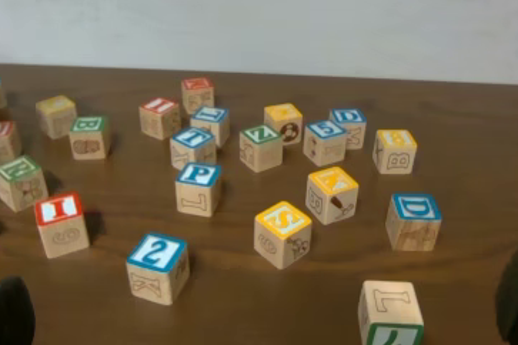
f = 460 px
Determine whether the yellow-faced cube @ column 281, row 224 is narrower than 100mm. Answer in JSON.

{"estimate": true}

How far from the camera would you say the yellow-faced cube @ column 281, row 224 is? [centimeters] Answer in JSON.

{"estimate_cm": 31.2}

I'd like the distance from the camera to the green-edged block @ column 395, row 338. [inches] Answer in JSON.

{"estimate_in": 10.0}

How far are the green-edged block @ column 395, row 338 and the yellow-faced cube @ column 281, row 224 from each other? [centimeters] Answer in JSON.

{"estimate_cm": 9.9}

